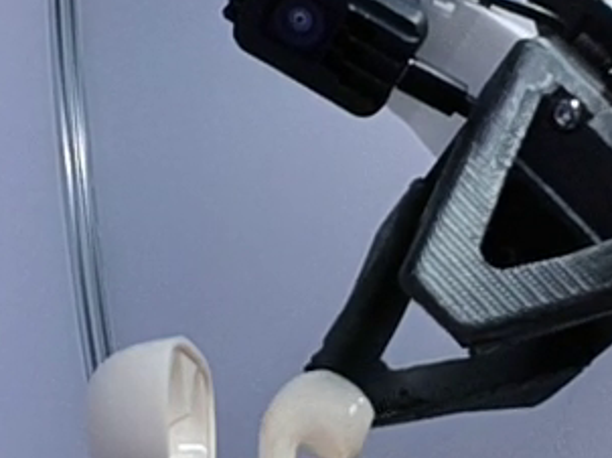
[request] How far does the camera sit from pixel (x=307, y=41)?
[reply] 18.6 centimeters
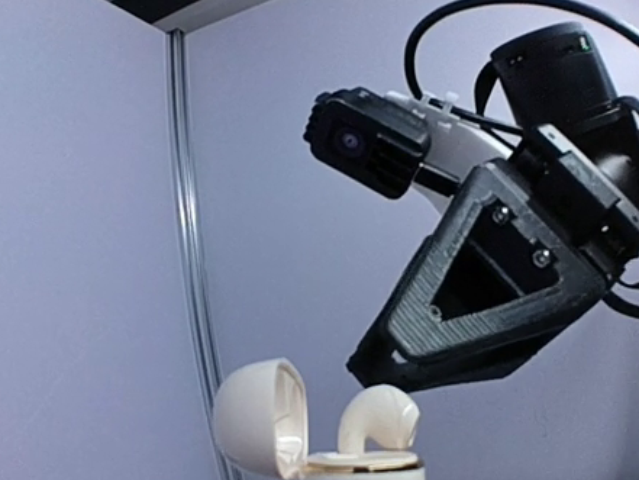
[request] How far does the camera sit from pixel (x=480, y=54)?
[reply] 69.7 centimeters
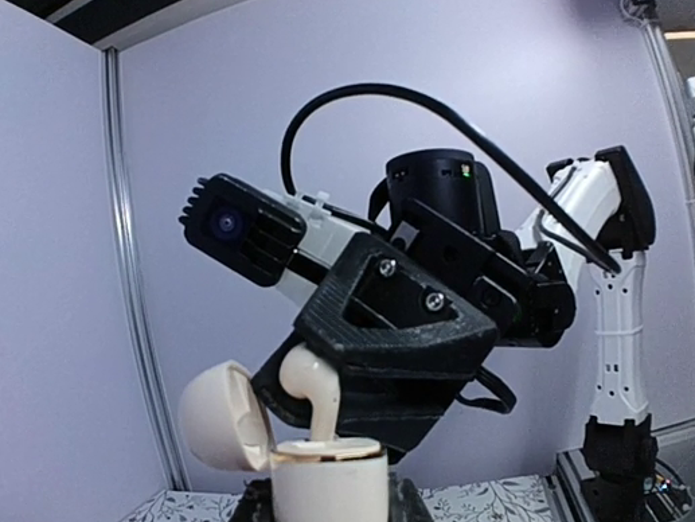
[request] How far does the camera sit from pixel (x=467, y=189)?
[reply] 25.2 centimeters
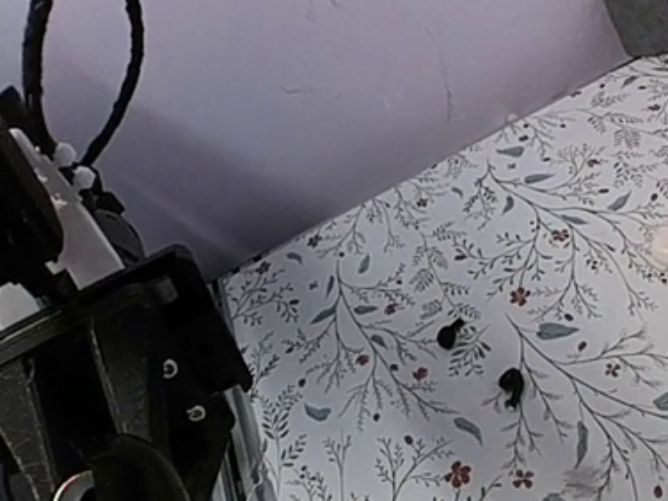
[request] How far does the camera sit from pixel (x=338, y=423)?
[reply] 46.8 centimeters
